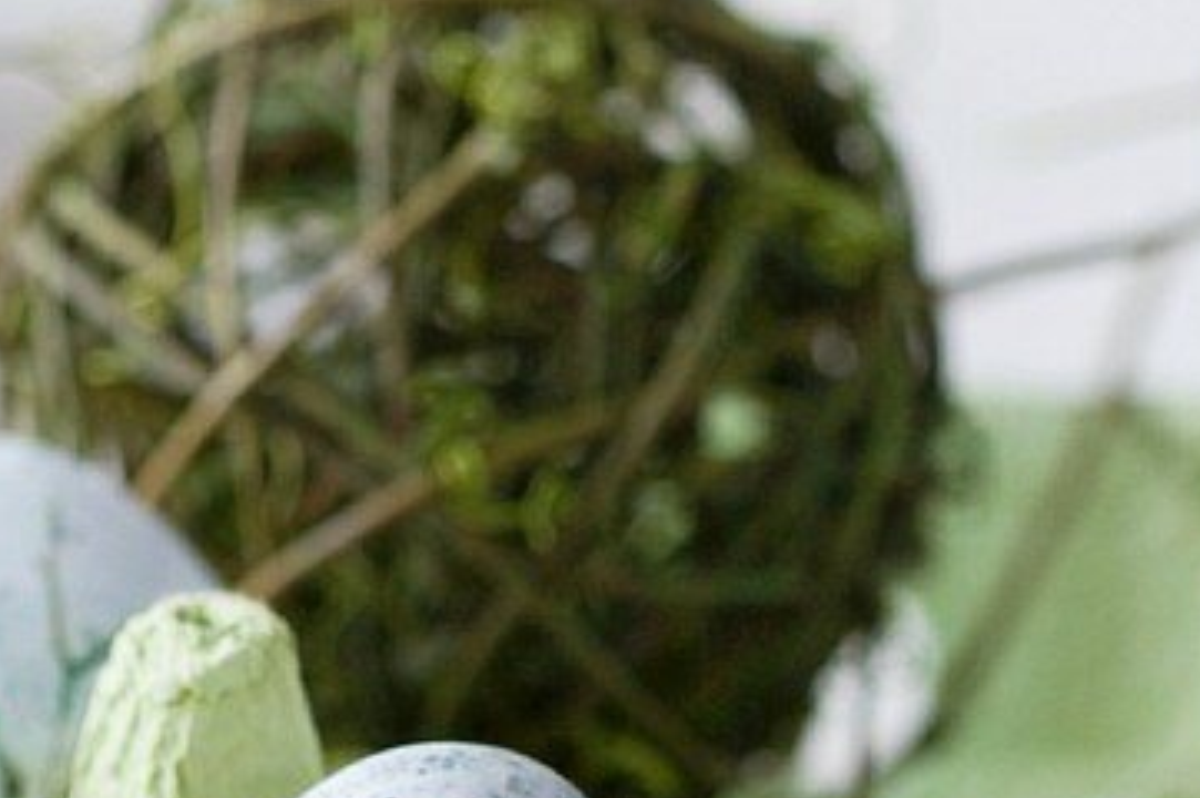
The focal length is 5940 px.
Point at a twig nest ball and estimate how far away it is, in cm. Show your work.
Location: (500, 347)
Edges: (74, 121), (902, 566)
Apparent size = √((902 − 74)² + (566 − 121)²) = 940 px
Real size ≈ 8.0 cm
Depth = focal length × real size / apparent size = 5940 × 8.0 / 940 = 50.6 cm
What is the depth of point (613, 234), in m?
0.507
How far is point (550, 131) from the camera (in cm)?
50.5
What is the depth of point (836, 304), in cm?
50.9
